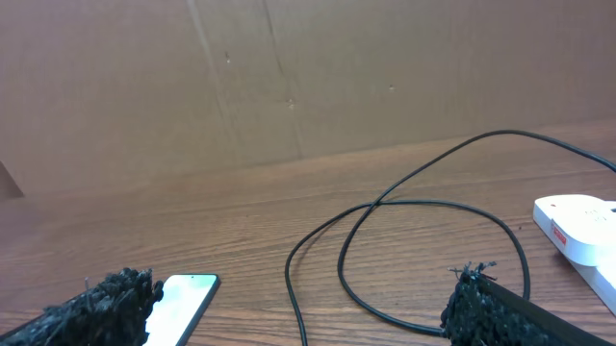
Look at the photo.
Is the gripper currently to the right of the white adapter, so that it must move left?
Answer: no
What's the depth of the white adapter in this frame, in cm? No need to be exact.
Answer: Depth: 27 centimeters.
